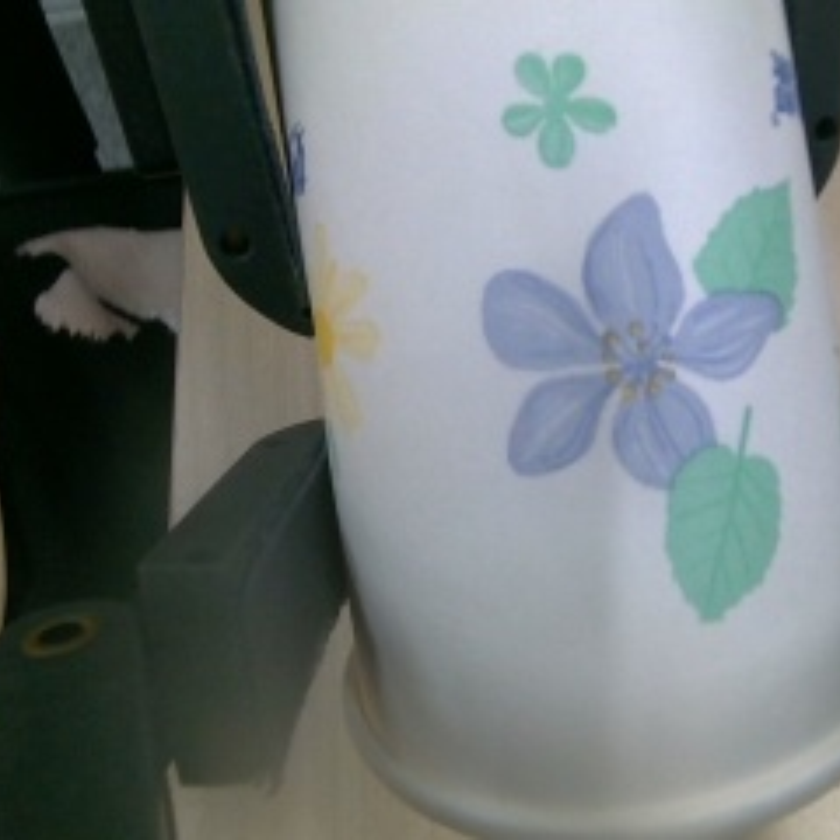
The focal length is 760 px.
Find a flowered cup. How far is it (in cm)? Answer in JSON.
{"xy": [621, 673], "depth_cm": 5.8}
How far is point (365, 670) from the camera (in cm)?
7.1
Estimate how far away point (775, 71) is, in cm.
6.2
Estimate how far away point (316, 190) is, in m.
0.064
